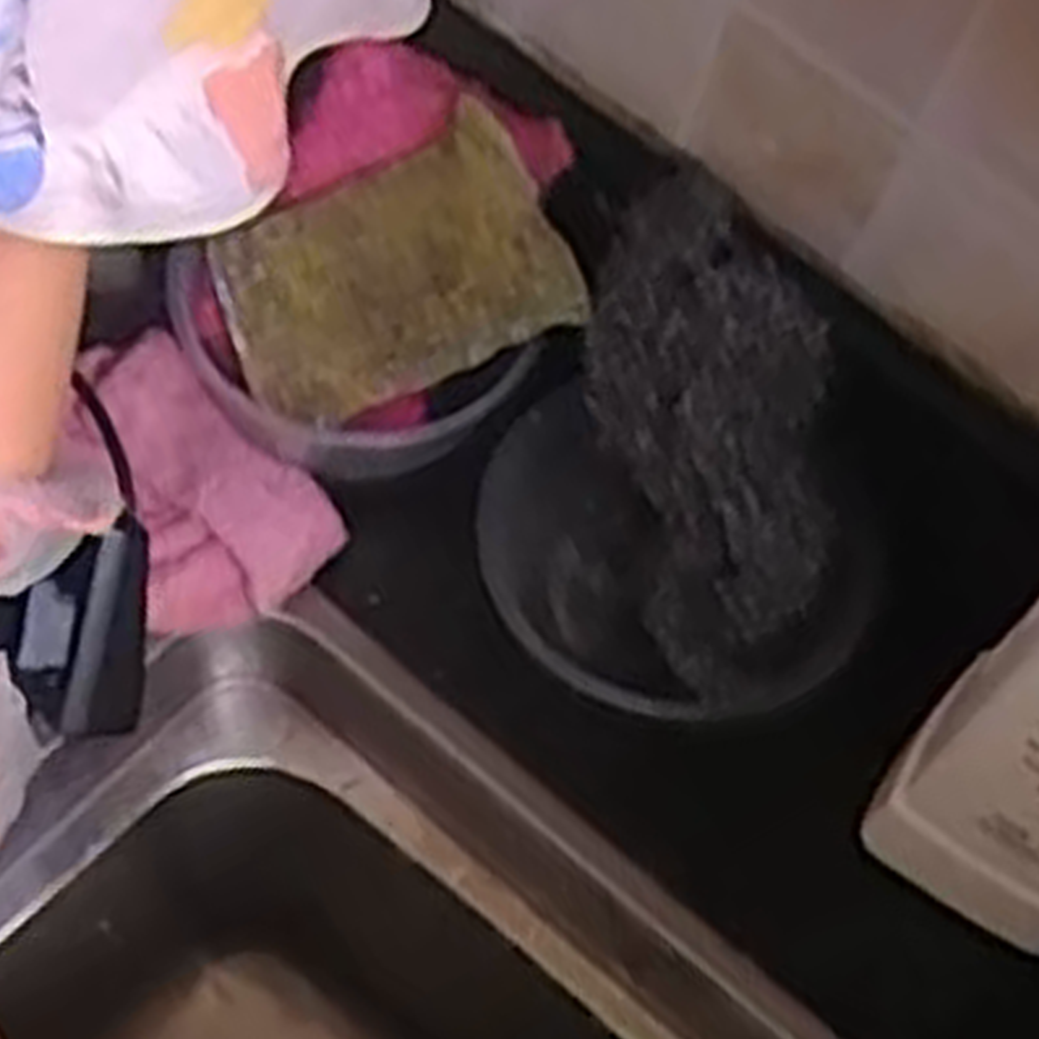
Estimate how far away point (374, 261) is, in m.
0.642
